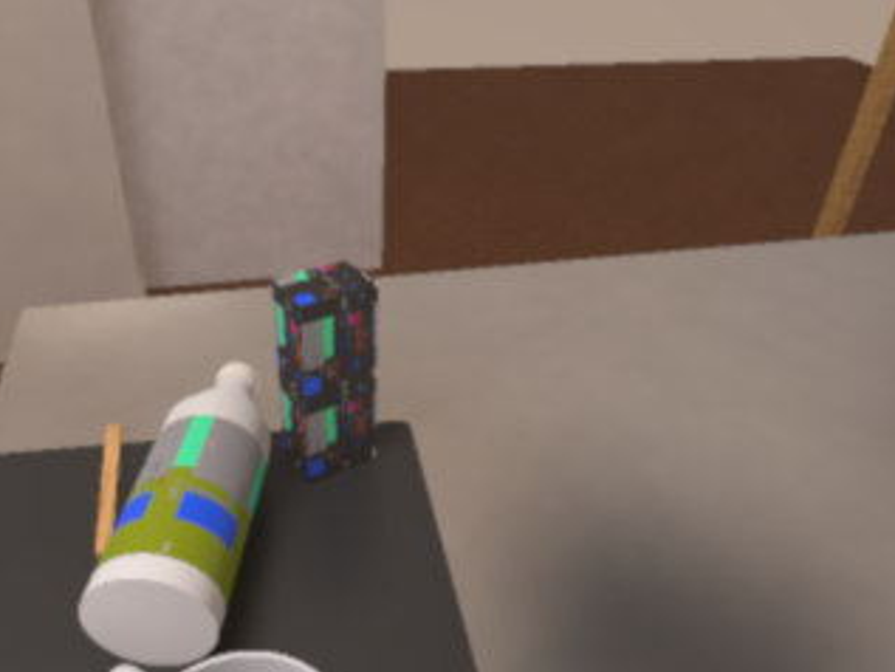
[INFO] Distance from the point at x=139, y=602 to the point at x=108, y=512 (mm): 125
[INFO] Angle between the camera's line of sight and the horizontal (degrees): 33
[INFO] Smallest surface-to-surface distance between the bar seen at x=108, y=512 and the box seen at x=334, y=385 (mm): 112
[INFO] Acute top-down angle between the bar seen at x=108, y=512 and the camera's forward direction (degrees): 19
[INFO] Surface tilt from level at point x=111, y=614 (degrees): 90
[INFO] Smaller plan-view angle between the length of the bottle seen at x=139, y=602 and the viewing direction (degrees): 3
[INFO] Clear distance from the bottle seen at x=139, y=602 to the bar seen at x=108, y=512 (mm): 22
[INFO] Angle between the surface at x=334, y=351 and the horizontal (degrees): 90
